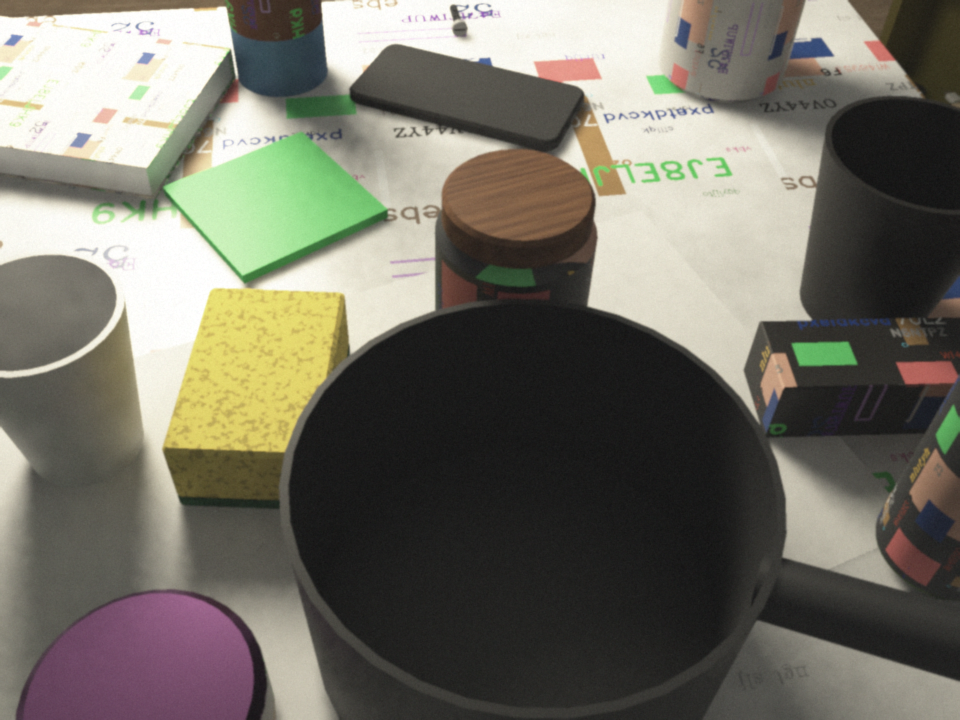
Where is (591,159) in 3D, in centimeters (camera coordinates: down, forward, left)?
(-12.3, 61.9, -6.9)

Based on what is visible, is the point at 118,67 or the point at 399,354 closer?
the point at 399,354

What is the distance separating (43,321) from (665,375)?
0.269 m

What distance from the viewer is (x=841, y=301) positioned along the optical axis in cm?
50.2

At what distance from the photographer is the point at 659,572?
420 mm

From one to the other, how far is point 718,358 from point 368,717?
0.264m

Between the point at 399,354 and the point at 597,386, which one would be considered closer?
the point at 399,354

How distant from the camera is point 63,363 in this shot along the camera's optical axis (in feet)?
1.246

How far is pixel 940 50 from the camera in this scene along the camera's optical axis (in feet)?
6.442

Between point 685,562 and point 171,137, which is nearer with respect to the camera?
point 685,562

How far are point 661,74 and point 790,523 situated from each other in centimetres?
36.1

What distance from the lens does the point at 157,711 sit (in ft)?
1.124

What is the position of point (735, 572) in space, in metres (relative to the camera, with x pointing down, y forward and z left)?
(0.080, 0.379, -0.096)

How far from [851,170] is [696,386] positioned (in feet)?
0.669

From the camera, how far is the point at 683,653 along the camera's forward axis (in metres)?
0.396

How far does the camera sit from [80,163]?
574 mm

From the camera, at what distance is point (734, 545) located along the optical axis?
15.04 inches
